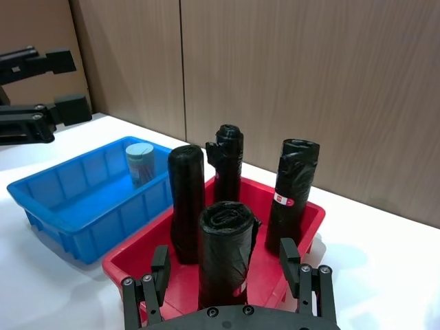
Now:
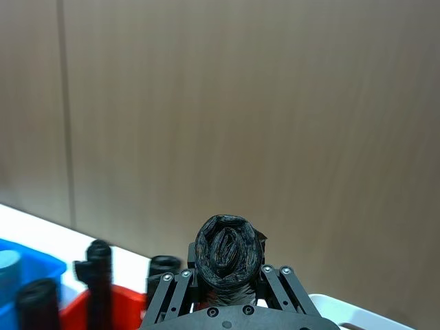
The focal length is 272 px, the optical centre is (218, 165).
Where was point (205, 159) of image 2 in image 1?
[334, 48]
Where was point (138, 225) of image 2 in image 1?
[250, 133]
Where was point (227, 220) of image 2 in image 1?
moved
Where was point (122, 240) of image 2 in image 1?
hidden
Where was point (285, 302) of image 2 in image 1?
on the gripper
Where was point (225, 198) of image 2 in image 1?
[356, 94]
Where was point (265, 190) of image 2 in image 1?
[413, 79]
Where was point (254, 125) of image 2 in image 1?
out of view
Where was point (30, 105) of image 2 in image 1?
[146, 15]
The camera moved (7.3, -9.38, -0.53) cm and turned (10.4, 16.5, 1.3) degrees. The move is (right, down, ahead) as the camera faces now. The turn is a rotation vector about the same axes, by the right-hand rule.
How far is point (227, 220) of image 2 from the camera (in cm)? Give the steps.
In image 1: it moved, so can't triangulate
Estimated depth ≈ 14.4 cm
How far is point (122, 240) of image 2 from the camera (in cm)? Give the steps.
In image 1: hidden, so can't triangulate
Estimated depth ≈ 62.1 cm
